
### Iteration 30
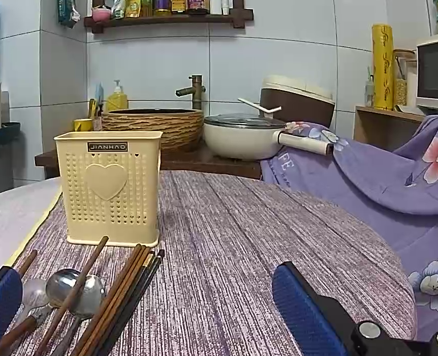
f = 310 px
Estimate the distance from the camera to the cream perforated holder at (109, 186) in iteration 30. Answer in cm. 39.1

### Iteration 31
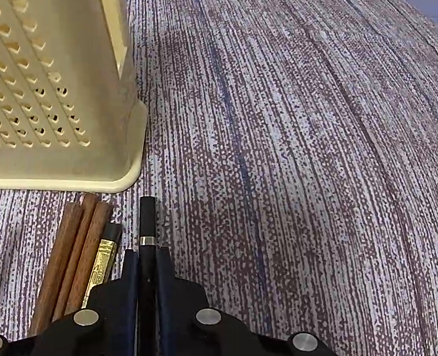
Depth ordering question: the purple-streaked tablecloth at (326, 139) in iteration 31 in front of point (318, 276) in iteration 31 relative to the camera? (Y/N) N

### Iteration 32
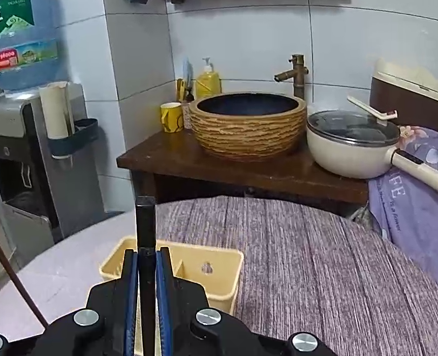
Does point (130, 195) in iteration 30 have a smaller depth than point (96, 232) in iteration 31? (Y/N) N
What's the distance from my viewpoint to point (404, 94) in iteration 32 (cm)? 79.7
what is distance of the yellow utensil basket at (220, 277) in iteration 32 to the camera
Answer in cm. 34.7
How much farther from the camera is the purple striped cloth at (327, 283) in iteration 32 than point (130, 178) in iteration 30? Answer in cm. 8.9
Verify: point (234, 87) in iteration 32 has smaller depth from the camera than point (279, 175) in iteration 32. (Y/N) N
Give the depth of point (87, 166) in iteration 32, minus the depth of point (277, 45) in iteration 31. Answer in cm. 88.4
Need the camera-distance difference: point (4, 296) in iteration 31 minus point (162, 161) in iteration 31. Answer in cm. -4.4
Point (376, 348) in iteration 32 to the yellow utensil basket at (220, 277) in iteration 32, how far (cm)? 25.8
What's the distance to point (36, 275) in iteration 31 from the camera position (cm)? 12.1
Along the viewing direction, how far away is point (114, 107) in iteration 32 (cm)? 100.3
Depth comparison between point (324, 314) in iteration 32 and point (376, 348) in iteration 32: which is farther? point (324, 314) in iteration 32
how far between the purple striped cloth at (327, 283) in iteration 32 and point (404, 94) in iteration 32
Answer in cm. 64.6
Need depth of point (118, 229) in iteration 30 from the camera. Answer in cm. 41.2
